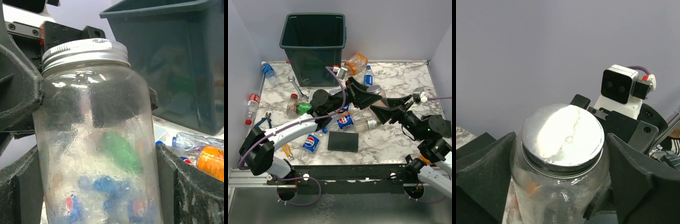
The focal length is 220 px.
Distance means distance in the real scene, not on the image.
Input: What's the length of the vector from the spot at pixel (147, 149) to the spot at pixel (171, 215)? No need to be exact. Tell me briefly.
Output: Roughly 3 cm in a straight line.
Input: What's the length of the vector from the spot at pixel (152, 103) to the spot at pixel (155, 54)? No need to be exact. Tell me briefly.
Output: Roughly 41 cm in a straight line.
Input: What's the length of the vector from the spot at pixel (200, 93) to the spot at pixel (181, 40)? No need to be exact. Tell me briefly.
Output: Roughly 13 cm in a straight line.
